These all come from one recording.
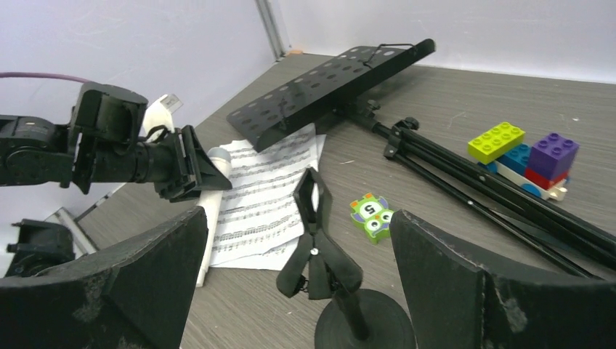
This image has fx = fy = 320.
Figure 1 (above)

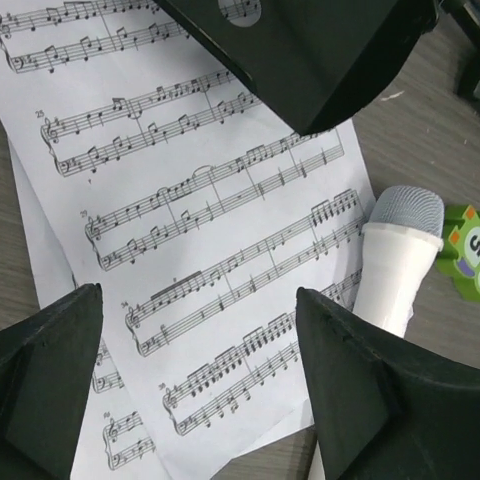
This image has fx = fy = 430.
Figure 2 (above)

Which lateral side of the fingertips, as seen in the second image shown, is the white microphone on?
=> Right
